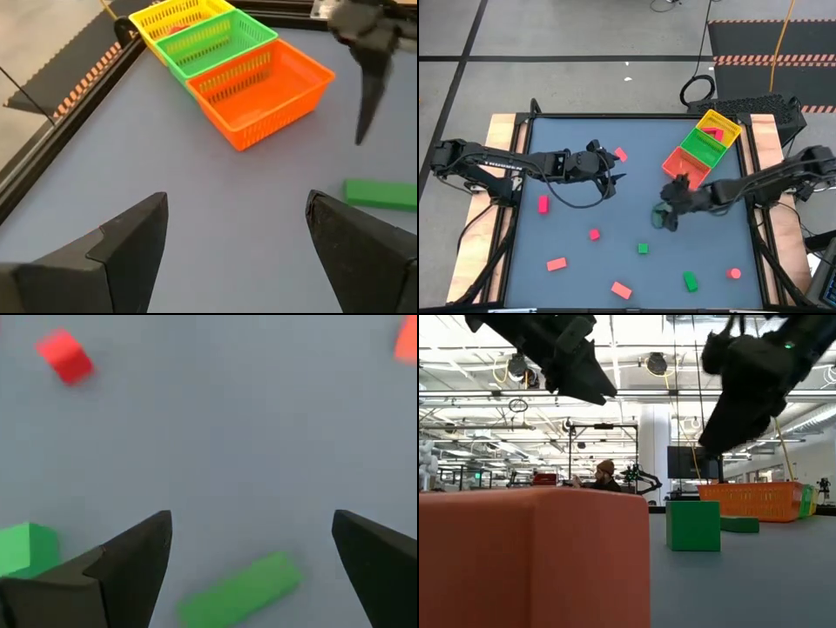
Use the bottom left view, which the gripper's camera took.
Which direction, left or right, aligns the end effector with the green cube near column 20, row 549? Format: JSON
=> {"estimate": "left"}
Follow the gripper's pointing line: does it get within 3 centimeters of the green bar block near column 242, row 589? Format: JSON
=> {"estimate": false}
How far ahead of the fingertips, along the approach axis, is the green cube near column 20, row 549 (cm)? Format: JSON
=> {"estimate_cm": 4.7}
Compute the distance along the gripper's forward axis from the finger tips to the green bar block near column 242, row 589. Give it in cm. Format: JSON
=> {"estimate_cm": 3.7}
